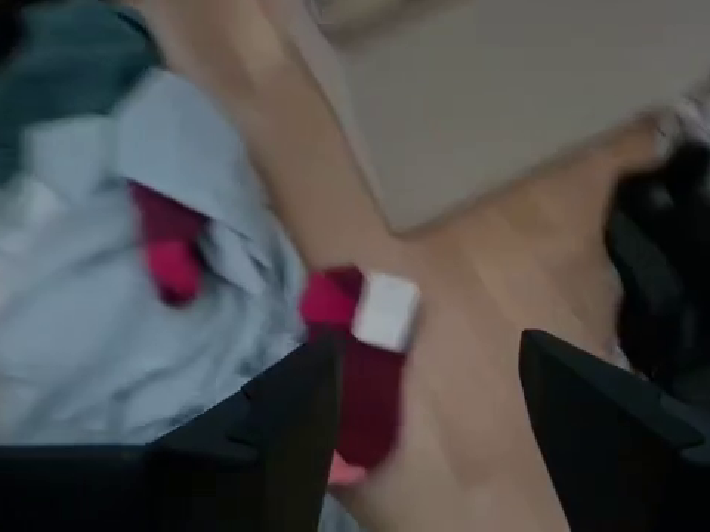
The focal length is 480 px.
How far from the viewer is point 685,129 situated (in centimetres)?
33.9

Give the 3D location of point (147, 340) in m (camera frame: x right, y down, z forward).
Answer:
(-0.136, 0.049, 0.322)

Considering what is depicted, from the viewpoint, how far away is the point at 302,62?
488mm

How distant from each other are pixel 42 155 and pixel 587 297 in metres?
0.445

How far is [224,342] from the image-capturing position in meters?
0.327

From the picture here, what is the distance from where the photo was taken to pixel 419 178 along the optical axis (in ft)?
1.033

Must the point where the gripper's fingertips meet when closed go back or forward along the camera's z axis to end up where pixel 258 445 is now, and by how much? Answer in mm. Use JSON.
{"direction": "back", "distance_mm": 49}

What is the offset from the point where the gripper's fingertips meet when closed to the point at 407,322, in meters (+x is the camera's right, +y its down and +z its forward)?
(0.021, 0.022, 0.231)

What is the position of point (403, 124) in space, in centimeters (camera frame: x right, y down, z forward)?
(2.7, -7.8, 26.4)

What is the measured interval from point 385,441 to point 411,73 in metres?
0.224

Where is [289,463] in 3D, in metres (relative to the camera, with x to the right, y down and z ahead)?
(-0.009, 0.028, 0.069)

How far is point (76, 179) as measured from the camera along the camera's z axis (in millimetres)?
384

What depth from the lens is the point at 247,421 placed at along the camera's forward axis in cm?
6.5

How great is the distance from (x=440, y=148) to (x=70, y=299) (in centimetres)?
25.6

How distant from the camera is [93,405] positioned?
0.316 metres

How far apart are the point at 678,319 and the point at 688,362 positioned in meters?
0.027

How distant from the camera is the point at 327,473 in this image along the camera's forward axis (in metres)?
0.093

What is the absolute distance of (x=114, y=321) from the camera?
0.320 m

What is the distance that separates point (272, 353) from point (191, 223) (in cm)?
10.4

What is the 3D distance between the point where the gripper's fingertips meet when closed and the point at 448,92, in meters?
0.188

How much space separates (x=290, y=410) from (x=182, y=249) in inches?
10.54

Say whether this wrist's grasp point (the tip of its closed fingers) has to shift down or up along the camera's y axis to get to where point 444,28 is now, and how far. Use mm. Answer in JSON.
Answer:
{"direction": "up", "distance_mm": 128}
